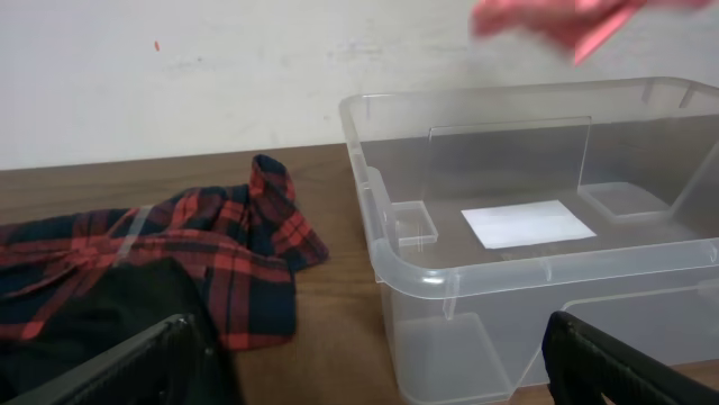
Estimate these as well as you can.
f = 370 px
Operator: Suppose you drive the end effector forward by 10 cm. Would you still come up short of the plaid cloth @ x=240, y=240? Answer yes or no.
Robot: yes
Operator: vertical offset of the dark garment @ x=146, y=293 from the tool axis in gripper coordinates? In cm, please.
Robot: 9.5 cm down
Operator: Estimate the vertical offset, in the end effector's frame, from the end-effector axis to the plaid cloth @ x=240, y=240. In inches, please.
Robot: 4.2 in down
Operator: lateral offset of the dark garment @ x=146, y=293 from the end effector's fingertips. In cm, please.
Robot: 15.0 cm to the left
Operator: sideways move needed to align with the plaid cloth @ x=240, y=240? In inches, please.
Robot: 4.4 in to the left
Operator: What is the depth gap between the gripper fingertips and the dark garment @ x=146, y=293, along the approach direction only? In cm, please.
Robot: approx. 12.8 cm
